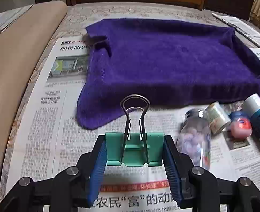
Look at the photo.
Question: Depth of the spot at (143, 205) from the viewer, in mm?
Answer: 140

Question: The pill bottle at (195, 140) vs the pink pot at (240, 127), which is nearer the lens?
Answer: pill bottle

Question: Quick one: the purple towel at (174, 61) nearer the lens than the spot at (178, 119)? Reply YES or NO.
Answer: NO.

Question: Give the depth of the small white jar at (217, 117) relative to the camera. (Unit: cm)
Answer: 18.1

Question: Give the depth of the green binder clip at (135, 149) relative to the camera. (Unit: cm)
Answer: 11.2

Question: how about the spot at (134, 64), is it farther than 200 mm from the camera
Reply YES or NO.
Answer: YES.

